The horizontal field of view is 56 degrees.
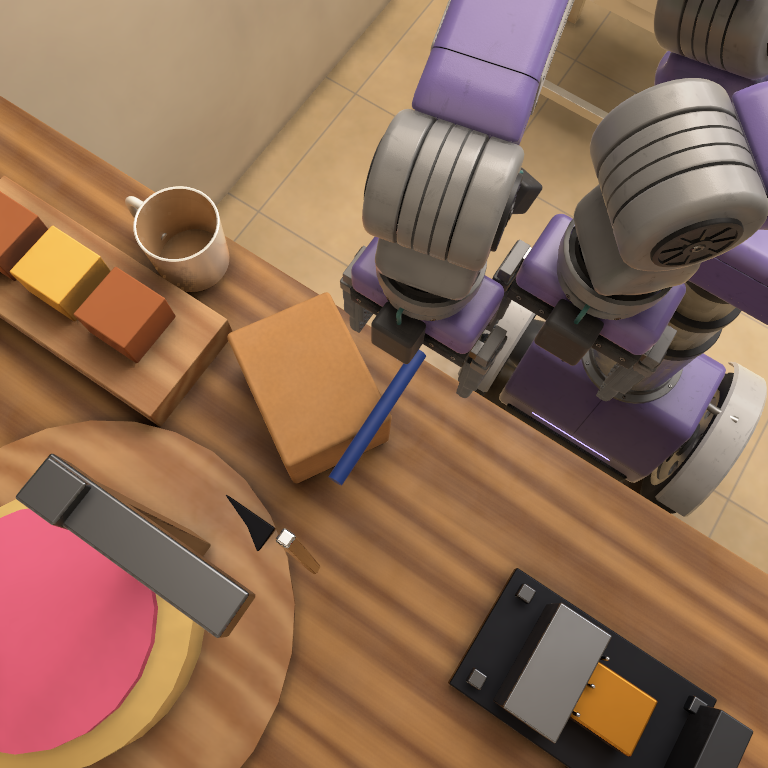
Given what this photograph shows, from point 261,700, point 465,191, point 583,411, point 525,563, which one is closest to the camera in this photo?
point 465,191

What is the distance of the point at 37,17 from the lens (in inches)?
43.10

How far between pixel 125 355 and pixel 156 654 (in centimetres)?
32.4

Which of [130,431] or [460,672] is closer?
[460,672]

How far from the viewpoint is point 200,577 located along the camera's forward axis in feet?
1.38

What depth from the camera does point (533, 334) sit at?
155.7cm

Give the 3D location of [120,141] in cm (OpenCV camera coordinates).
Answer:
(-51.4, -47.3, 141.8)

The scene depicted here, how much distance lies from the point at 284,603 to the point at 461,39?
590mm

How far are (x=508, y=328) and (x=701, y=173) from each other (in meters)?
1.12

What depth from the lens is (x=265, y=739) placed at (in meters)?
0.74

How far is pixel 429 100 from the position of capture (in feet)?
1.19

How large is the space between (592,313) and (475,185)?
0.428 ft

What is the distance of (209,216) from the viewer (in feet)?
2.85

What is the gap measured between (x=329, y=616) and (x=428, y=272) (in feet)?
1.57

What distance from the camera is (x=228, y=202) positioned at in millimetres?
1896

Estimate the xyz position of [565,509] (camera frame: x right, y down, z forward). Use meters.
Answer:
(0.205, 0.141, 0.818)

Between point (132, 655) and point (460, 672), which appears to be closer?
point (132, 655)

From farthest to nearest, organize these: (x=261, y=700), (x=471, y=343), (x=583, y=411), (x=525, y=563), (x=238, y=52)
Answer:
(x=238, y=52) → (x=583, y=411) → (x=525, y=563) → (x=261, y=700) → (x=471, y=343)

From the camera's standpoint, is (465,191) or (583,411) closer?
(465,191)

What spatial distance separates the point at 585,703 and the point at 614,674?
0.04 metres

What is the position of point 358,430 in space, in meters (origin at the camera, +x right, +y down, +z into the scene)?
(-0.026, 0.047, 0.738)

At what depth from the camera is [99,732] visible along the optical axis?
641mm

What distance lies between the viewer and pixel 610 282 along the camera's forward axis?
0.40m
